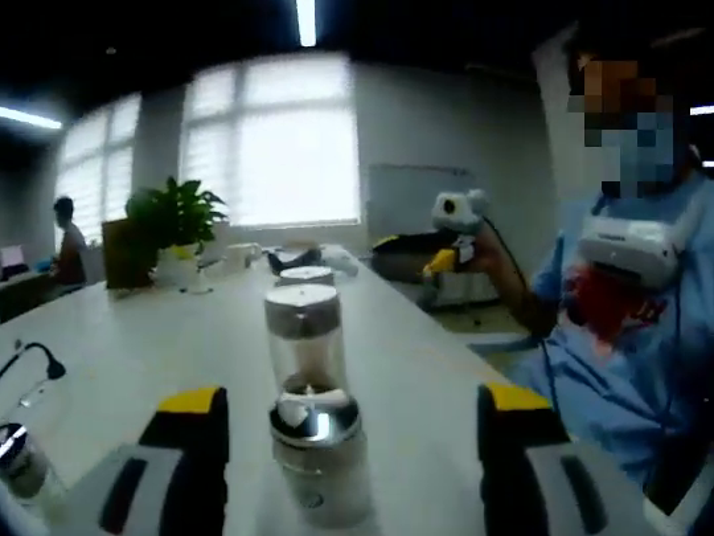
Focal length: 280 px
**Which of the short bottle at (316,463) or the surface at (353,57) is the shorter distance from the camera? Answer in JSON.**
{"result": "short bottle at (316,463)"}

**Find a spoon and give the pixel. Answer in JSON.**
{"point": null}

